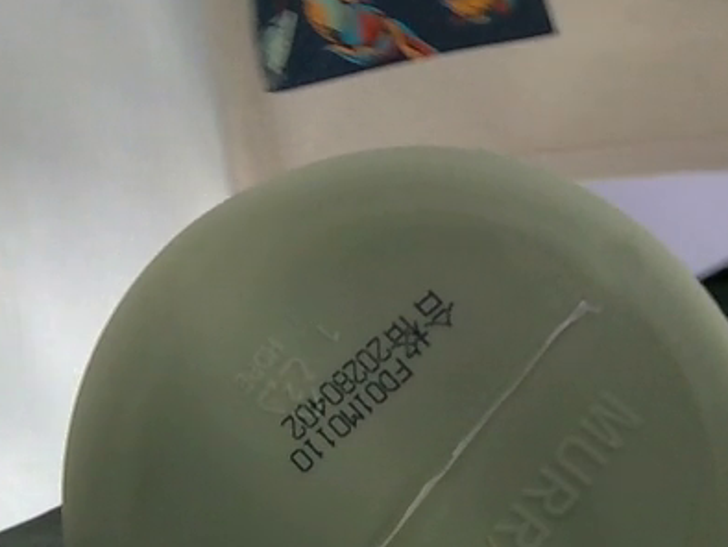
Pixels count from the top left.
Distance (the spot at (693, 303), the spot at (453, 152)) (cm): 3.0
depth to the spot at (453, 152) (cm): 8.0
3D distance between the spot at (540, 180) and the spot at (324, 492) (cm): 3.9
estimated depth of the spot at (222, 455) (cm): 7.2
